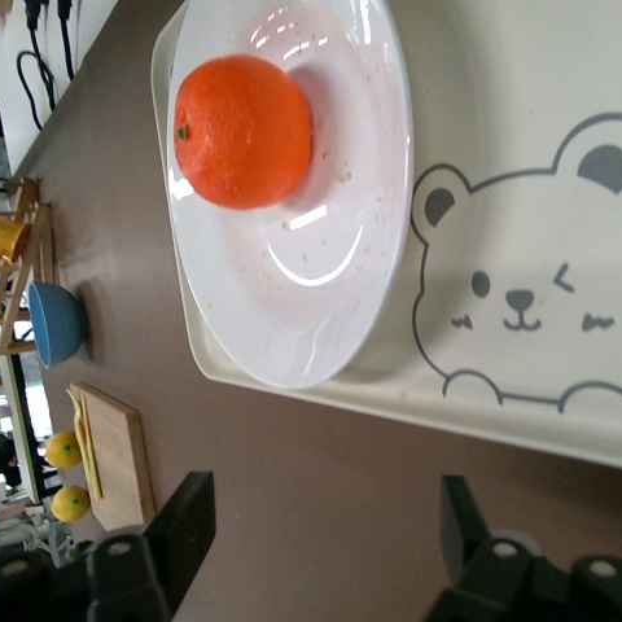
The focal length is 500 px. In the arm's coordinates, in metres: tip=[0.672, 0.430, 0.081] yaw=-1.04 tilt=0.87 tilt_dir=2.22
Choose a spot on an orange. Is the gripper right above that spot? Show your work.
Orange: at (241, 130)
Going straight down, the gripper lands at: (469, 430)
Offset right in the picture ~ -0.080 m
Offset up in the picture ~ 0.125 m
Picture right, in the arm's axes = (cos(yaw), sin(yaw)) = (cos(-1.04), sin(-1.04)) = (0.506, -0.862)
Picture up, in the arm's axes = (-sin(yaw), cos(yaw)) = (0.862, 0.506)
Move = offset right * picture right + offset up * picture up = -0.080 * (0.506, -0.862) + 0.125 * (0.862, 0.506) = (0.067, 0.132) m
Target = tip + move = (0.672, 0.430) + (0.067, 0.132) = (0.739, 0.562) m
Length of the move = sqrt(0.067**2 + 0.132**2) = 0.148 m
Lined up (within 0.02 m)? 0.148 >= 0.02, so no
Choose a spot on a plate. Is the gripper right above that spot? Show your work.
Plate: at (336, 272)
Going straight down, the gripper lands at: (469, 430)
Offset right in the picture ~ -0.087 m
Offset up in the picture ~ 0.059 m
Picture right, in the arm's axes = (cos(yaw), sin(yaw)) = (cos(-1.04), sin(-1.04)) = (0.506, -0.862)
Picture up, in the arm's axes = (-sin(yaw), cos(yaw)) = (0.862, 0.506)
Move = offset right * picture right + offset up * picture up = -0.087 * (0.506, -0.862) + 0.059 * (0.862, 0.506) = (0.007, 0.105) m
Target = tip + move = (0.672, 0.430) + (0.007, 0.105) = (0.679, 0.535) m
Length of the move = sqrt(0.007**2 + 0.105**2) = 0.105 m
Lined up (within 0.02 m)? 0.105 >= 0.02, so no
